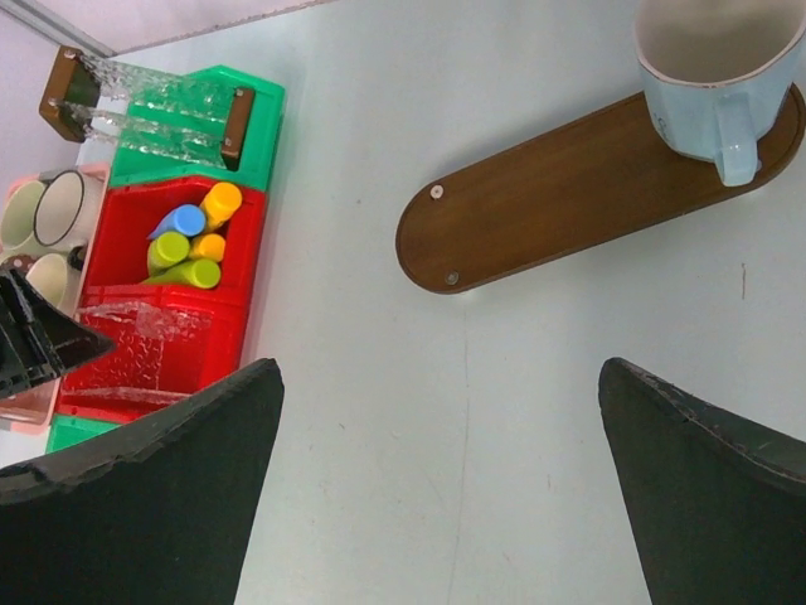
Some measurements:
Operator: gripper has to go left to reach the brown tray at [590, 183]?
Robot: no
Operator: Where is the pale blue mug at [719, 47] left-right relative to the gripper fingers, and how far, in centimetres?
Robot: 16.1 centimetres to the right, roughly.
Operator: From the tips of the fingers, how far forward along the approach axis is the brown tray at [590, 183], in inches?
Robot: About 9.4 inches, forward only.
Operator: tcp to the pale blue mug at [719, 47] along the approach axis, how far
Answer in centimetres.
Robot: About 23.0 centimetres along the axis.
